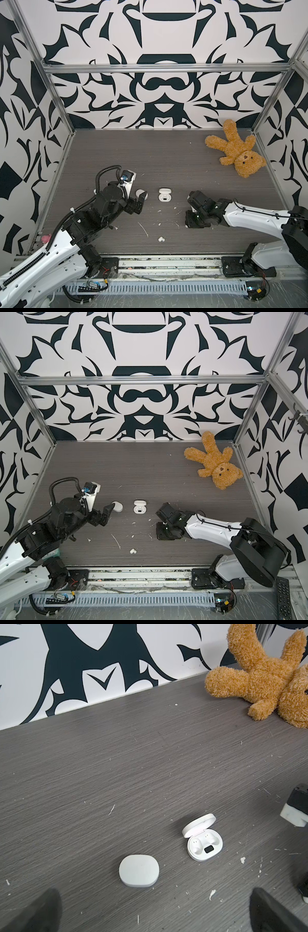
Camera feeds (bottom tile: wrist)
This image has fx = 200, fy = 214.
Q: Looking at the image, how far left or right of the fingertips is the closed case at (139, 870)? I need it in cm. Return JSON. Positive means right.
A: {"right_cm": -1.8}
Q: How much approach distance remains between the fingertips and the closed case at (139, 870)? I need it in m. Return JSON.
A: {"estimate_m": 0.145}
